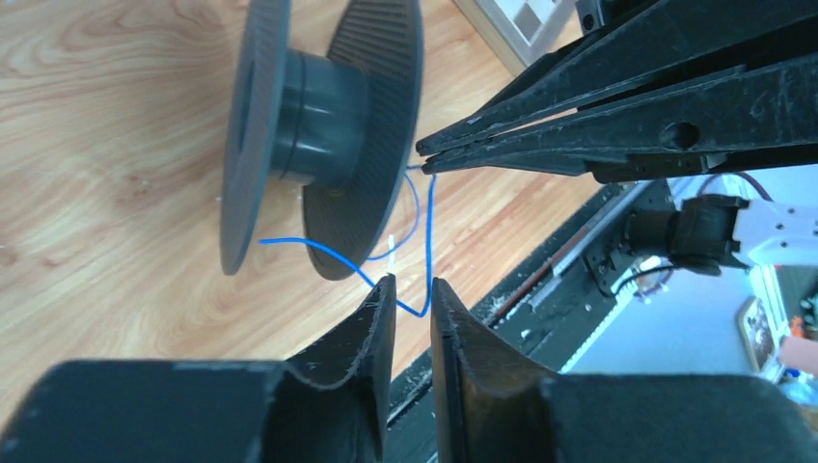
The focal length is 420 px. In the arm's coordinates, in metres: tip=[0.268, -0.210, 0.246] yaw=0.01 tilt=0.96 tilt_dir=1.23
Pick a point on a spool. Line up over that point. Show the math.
Spool: at (325, 108)
Where the gripper would land: (317, 257)
Error right in the picture ≈ -0.007 m
Error up in the picture ≈ 0.086 m
Picture right, in the arm's axes = (cos(yaw), sin(yaw)) = (cos(0.01), sin(0.01)) = (1.000, 0.010)
Picture up, in the arm's axes = (-sin(yaw), cos(yaw)) = (-0.010, 1.000)
Move = error right × picture right + error up × picture up = -0.007 × (1.000, 0.010) + 0.086 × (-0.010, 1.000) = (-0.008, 0.086) m
New position = tip + move = (0.268, -0.210) + (-0.008, 0.086) = (0.260, -0.124) m
Length of the move = √((-0.008)² + 0.086²) = 0.086 m
Lined up to begin with (within 0.02 m)? 0.086 ≥ 0.02, so no
